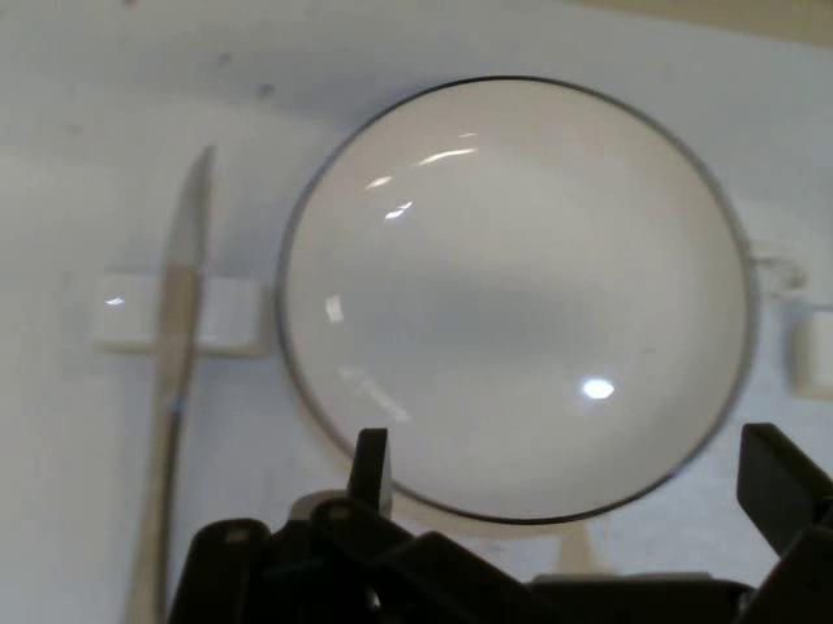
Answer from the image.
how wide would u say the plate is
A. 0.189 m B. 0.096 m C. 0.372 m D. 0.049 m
A
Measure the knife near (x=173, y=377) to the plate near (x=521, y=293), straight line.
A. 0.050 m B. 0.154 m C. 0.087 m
B
